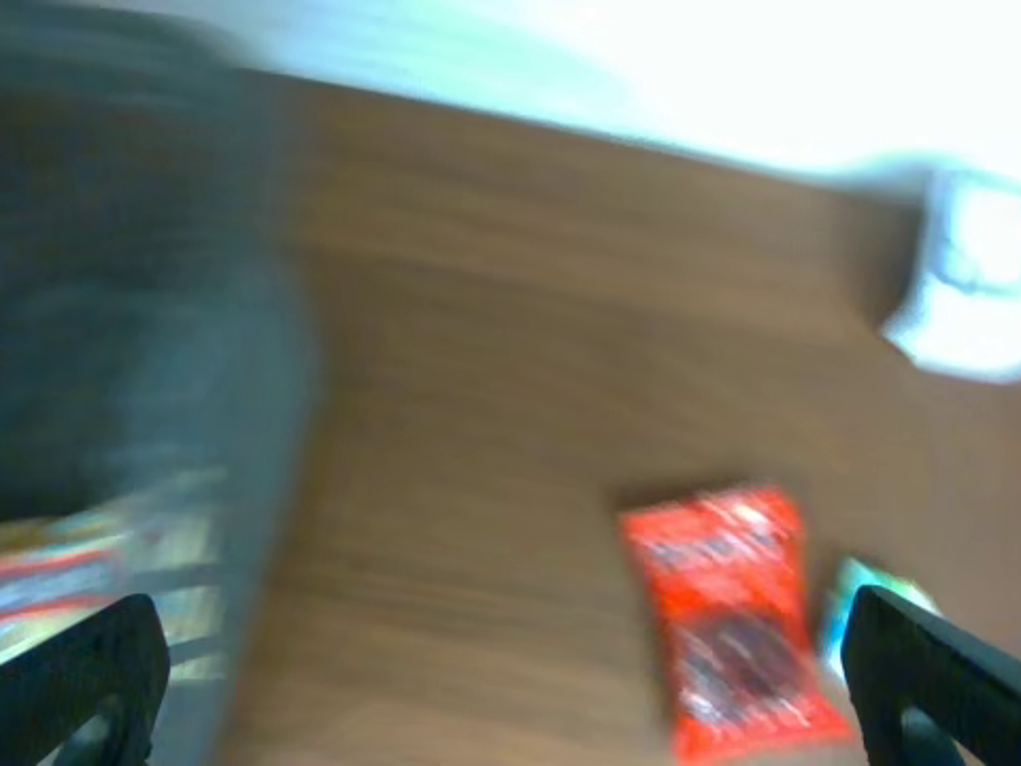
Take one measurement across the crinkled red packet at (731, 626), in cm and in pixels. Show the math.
Actual span ~ 9.9 cm
Opposite edges: (664, 642), (800, 610)
Span in the image = sqrt((800 - 664)**2 + (642 - 610)**2) = 140 px
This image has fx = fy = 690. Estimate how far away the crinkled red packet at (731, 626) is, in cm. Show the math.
Distance = focal length * actual span / span in the image = 690 * 9.9 / 140 = 48.8 cm
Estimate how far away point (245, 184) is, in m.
0.57
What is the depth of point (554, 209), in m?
0.58
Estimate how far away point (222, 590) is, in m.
0.46
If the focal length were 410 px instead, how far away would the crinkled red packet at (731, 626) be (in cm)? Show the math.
Distance = focal length * actual span / span in the image = 410 * 9.9 / 140 = 29.0 cm
